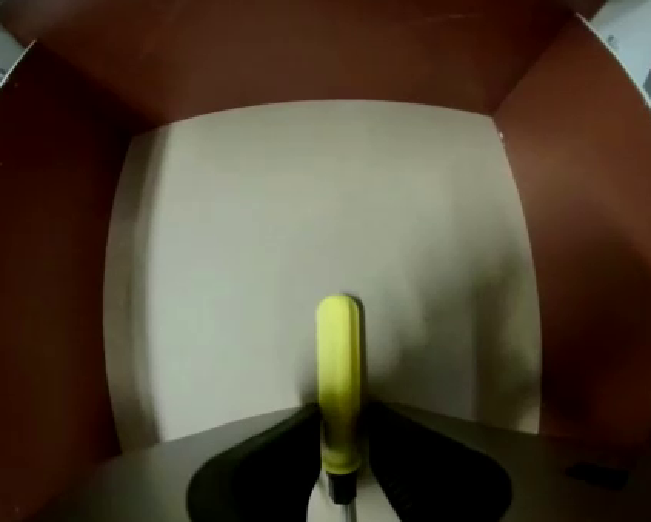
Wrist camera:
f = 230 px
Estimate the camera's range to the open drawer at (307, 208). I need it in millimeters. about 122 mm
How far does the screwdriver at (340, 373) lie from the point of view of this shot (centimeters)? about 9.5 cm
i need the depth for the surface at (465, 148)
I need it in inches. about 5.1 in
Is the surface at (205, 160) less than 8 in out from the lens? yes
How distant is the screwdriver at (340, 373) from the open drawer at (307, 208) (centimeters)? about 8.4 cm
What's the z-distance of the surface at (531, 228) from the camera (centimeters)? about 11.2 cm
